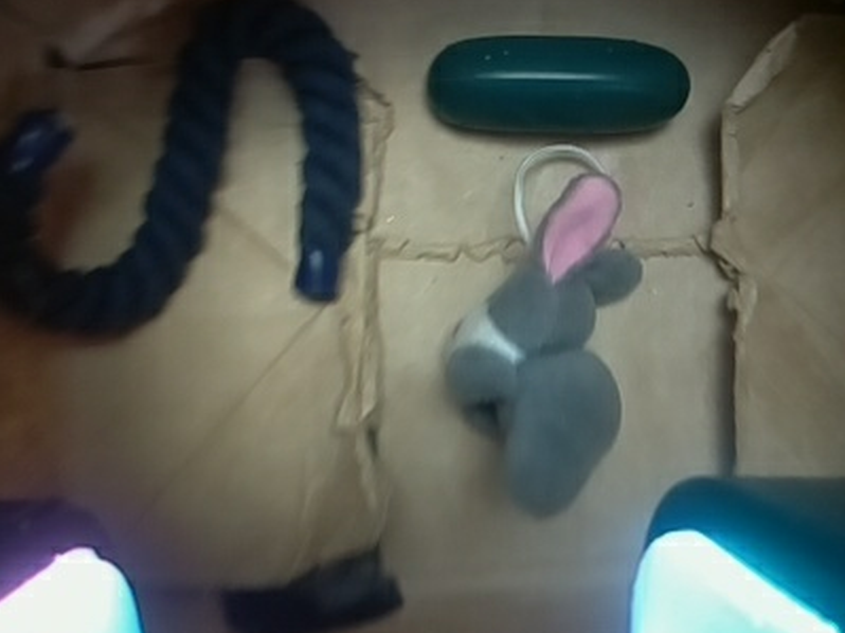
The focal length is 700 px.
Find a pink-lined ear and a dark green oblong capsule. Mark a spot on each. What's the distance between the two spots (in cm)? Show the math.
Pink-lined ear: pixel (581, 223), depth ≈ 16.5 cm
Dark green oblong capsule: pixel (509, 81), depth ≈ 18.7 cm
Offset across the image ≈ 4.3 cm
Depth offset = 18.7 − 16.5 = 2.2 cm
Total distance = √(offset across the image² + depth offset²) = √(4.3² + 2.2²) = 4.8 cm
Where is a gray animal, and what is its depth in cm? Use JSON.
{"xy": [524, 377], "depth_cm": 16.5}
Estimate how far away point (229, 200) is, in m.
0.208
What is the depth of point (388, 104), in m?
0.206
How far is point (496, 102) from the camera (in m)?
0.191
